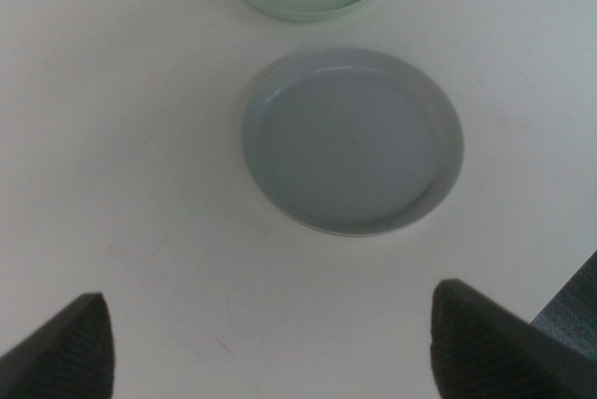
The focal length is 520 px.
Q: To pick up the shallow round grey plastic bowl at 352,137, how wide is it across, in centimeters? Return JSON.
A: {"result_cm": 18.1}
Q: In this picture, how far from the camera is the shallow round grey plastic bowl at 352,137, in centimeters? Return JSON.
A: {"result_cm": 45.2}
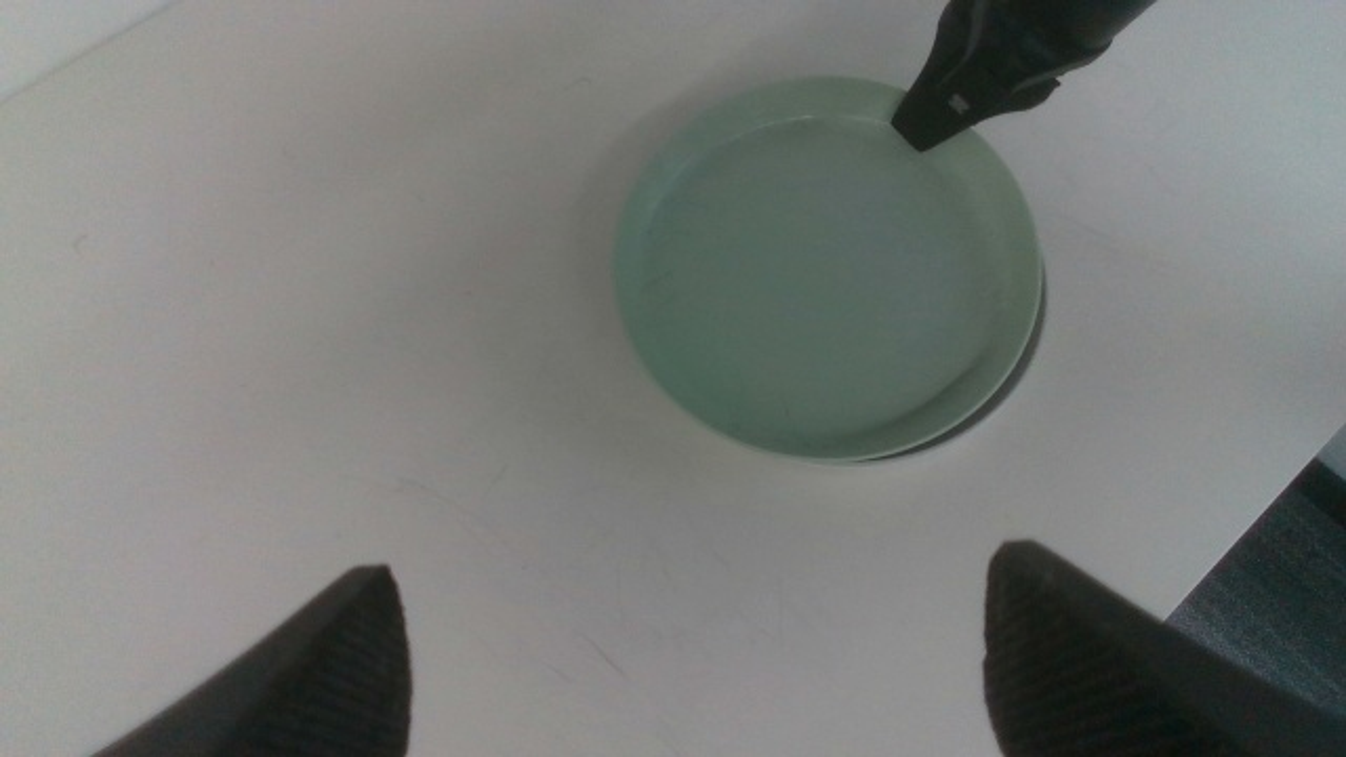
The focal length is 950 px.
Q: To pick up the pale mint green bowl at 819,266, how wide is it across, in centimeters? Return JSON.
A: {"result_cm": 19.5}
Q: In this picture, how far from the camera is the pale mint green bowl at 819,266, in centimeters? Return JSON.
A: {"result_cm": 45.8}
